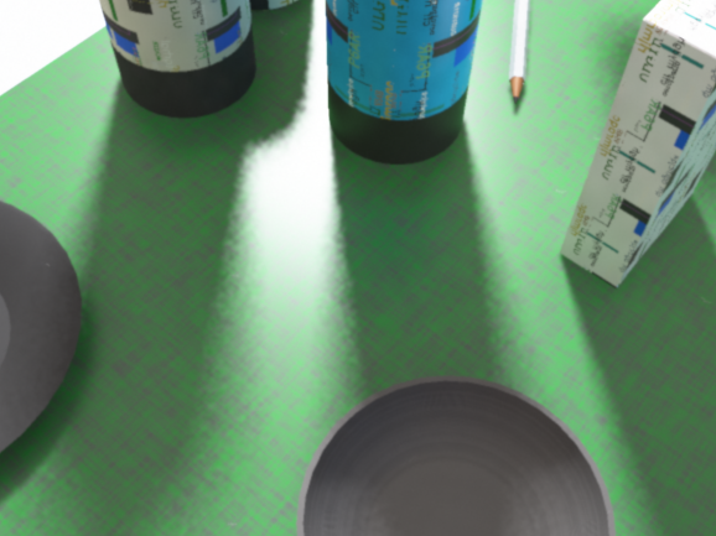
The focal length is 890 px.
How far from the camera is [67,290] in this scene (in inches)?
19.00

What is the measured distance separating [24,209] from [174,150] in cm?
9.5

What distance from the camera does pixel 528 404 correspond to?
16.91 inches

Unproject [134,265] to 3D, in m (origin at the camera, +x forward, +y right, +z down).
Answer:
(0.511, -0.127, -0.001)

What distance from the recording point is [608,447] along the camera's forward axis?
1.484 ft

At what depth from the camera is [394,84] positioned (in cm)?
49.8

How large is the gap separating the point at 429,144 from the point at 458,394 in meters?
0.175

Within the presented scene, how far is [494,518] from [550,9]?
37.7 centimetres

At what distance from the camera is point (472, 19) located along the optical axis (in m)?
0.484

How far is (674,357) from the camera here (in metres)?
0.482

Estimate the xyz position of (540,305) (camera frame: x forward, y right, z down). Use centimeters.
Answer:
(50.0, 10.3, 2.1)

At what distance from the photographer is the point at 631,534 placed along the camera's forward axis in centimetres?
42.7

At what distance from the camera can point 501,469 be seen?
1.439ft
